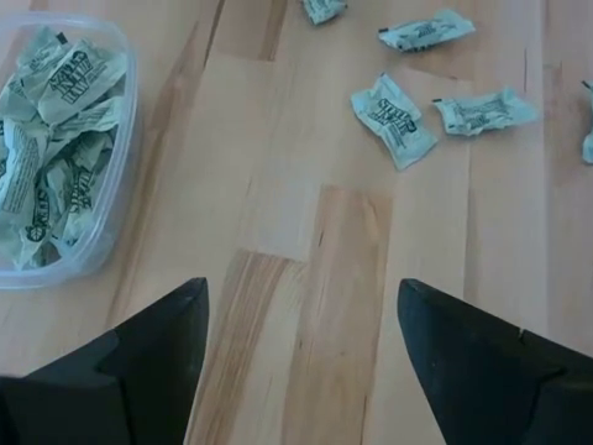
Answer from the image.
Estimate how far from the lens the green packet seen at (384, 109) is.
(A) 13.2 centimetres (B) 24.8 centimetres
(B) 24.8 centimetres
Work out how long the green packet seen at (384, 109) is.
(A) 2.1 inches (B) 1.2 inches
(A) 2.1 inches
